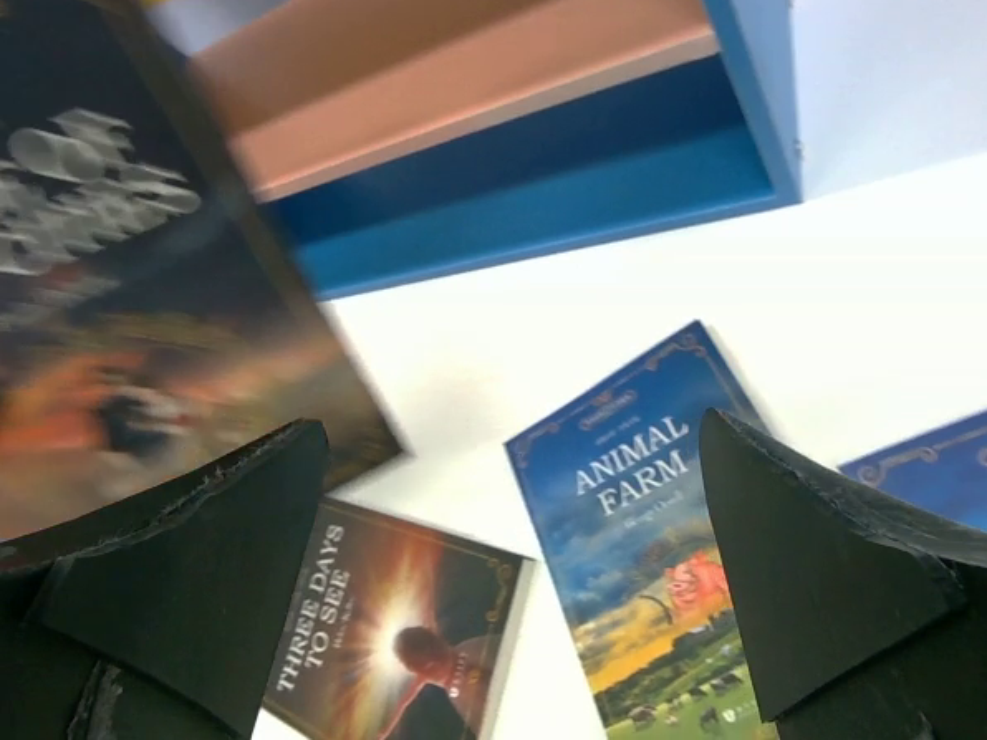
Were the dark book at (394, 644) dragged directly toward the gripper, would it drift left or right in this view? right
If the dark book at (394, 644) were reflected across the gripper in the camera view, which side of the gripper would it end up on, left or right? right
